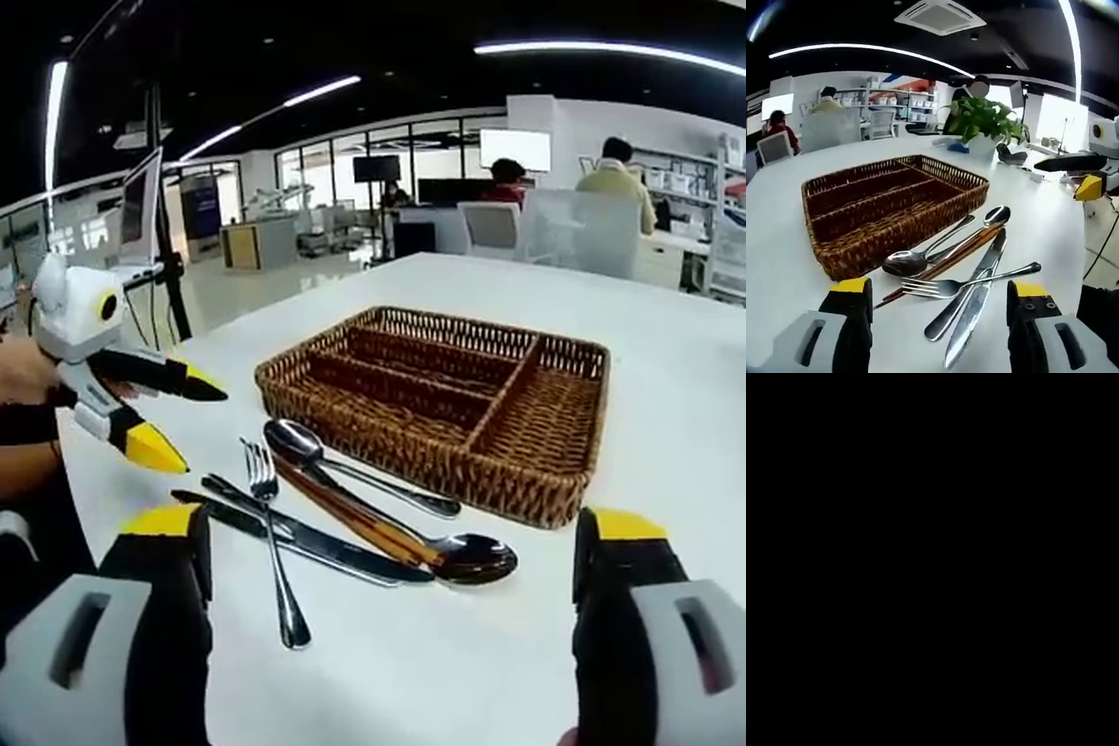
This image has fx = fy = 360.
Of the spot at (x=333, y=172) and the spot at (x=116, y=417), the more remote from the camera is the spot at (x=333, y=172).
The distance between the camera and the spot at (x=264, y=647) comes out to 16.6 cm.
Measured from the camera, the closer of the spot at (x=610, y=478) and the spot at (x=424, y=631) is the spot at (x=424, y=631).
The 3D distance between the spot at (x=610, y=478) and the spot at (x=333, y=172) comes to 599.4 cm.
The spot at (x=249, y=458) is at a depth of 33.9 cm.
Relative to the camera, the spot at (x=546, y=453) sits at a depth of 29.8 cm.
